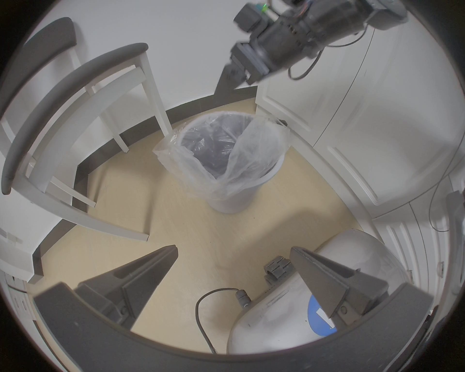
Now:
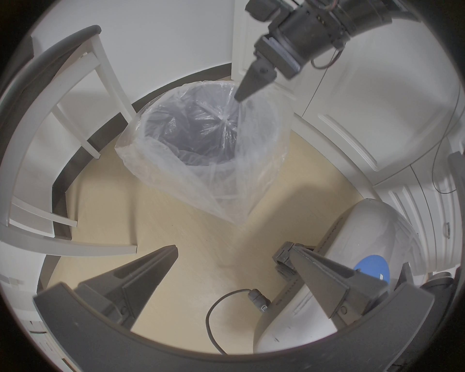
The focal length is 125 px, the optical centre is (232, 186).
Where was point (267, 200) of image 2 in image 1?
[269, 218]
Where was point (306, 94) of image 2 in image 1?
[318, 126]
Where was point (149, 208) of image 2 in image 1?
[166, 205]
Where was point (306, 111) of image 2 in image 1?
[317, 142]
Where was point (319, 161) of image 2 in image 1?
[324, 189]
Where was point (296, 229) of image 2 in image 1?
[290, 248]
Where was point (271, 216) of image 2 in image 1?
[269, 231]
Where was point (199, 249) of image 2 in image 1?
[202, 248]
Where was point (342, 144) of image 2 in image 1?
[347, 176]
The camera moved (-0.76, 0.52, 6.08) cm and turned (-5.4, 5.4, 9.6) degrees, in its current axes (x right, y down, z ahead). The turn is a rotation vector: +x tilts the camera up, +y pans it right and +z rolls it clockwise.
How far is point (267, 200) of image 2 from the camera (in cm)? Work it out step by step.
In image 1: (269, 218)
Lens distortion: small
With the camera's turn undone = (269, 218) rotated by (5.4, -5.4, -9.6) degrees = (260, 200)
Disparity in x = 260 - 267 = -7 px, too small to triangulate
Depth by eye ≈ 37.8 cm
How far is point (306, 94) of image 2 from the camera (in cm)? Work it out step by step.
In image 1: (318, 126)
Lens distortion: too large to triangulate
Depth by eye ≈ 33.5 cm
